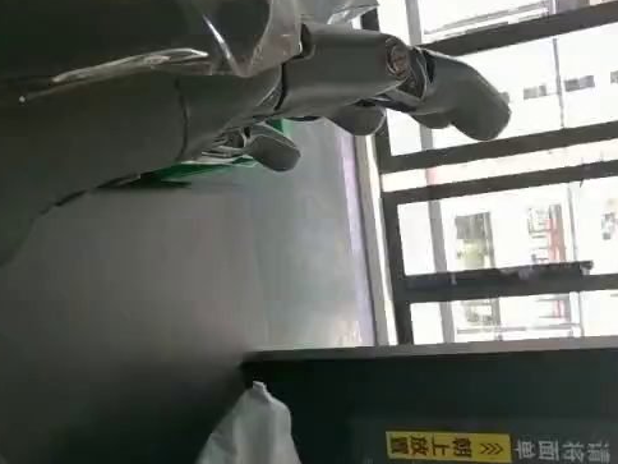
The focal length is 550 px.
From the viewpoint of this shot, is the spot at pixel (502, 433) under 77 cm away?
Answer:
yes
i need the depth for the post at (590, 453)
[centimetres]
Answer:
Roughly 32.7 cm.
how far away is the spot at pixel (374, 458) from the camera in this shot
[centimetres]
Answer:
Close to 40.1 cm.
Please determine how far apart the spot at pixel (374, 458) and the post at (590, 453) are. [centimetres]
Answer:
It's about 15.4 cm.
